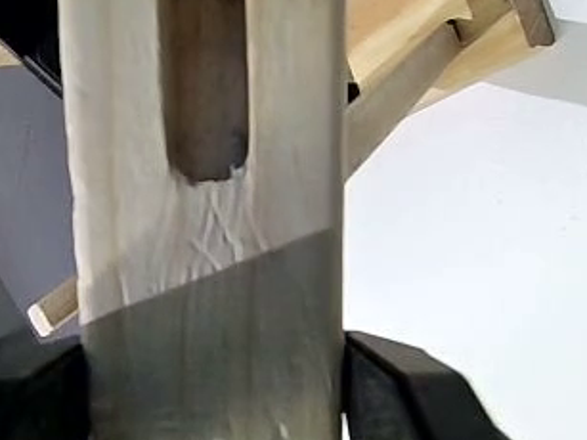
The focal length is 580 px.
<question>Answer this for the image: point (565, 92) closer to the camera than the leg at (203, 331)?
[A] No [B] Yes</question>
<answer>[A] No</answer>
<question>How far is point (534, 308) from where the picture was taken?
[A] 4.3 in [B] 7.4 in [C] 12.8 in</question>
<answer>[C] 12.8 in</answer>
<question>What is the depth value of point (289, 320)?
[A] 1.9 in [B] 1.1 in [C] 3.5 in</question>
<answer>[C] 3.5 in</answer>
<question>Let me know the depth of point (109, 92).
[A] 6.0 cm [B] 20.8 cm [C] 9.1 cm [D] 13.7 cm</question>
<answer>[C] 9.1 cm</answer>
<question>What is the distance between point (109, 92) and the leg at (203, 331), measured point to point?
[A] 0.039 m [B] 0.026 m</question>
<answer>[A] 0.039 m</answer>
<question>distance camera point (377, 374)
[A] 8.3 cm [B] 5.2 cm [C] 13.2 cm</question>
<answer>[A] 8.3 cm</answer>
